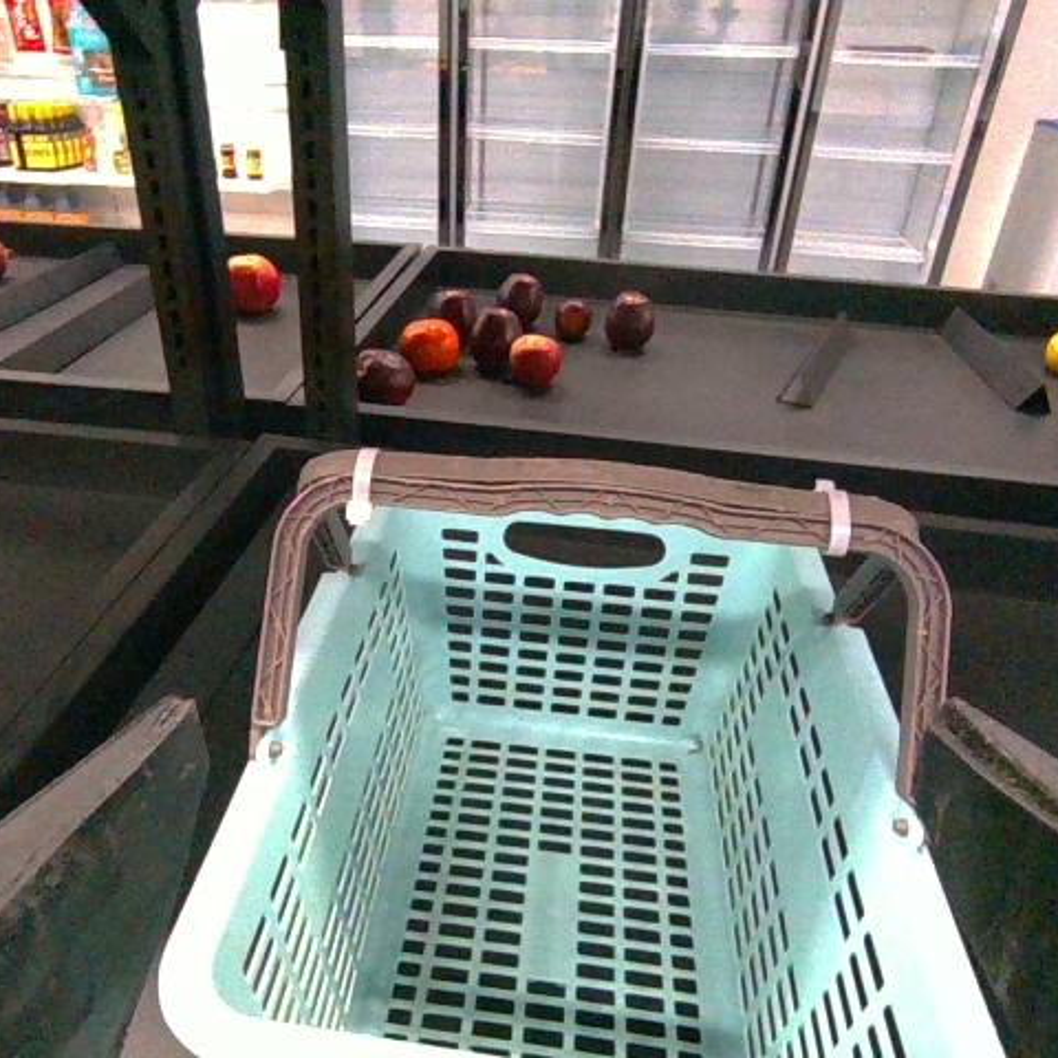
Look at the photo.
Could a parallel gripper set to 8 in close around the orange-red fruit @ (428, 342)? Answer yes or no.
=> yes
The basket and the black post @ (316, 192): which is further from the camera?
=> the black post
